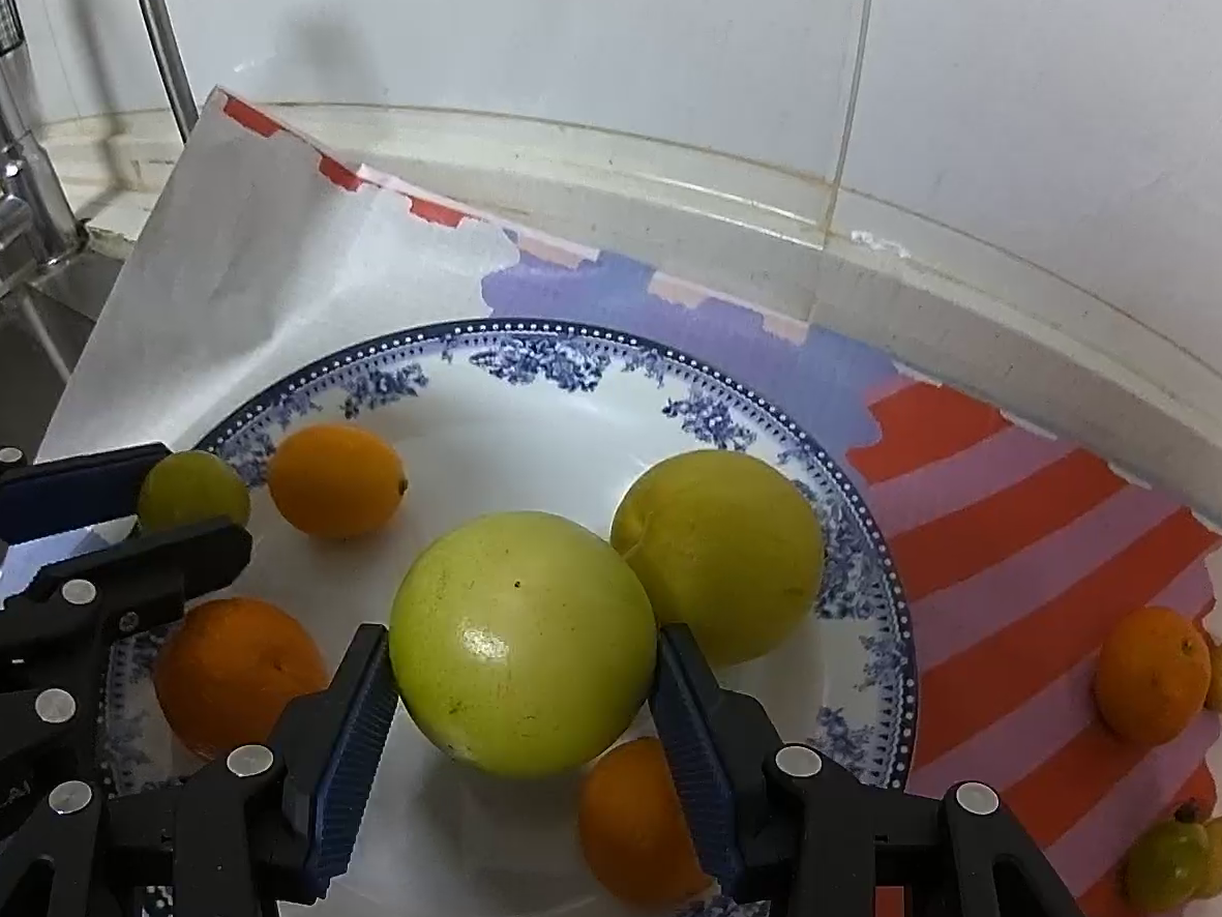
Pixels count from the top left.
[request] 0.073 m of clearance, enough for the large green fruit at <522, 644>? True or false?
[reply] True
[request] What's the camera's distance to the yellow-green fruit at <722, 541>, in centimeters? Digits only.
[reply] 12.3
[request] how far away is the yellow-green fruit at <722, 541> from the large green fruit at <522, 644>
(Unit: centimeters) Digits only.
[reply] 5.0
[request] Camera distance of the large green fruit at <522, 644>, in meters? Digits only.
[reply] 0.095
